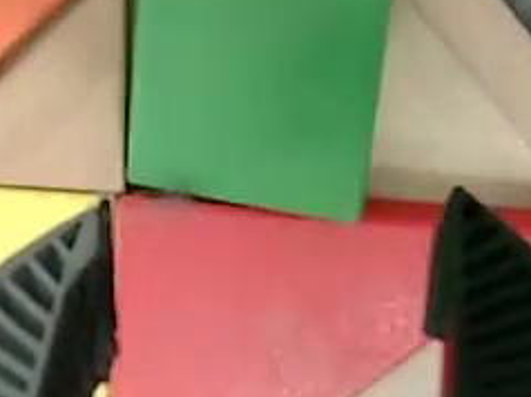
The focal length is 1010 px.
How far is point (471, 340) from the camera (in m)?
0.10
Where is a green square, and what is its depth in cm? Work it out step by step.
Pixel: (257, 52)
Edges: (132, 65), (377, 97)
Apparent size = sqrt((377 - 132)**2 + (97 - 65)**2) = 247 px
True size ~ 3.6 cm
Distance = focal length * true size / apparent size = 1010 * 3.6 / 247 = 14.7 cm
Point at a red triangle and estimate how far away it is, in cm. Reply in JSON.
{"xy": [262, 317], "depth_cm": 15.8}
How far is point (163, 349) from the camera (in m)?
0.16
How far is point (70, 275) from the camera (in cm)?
11.1
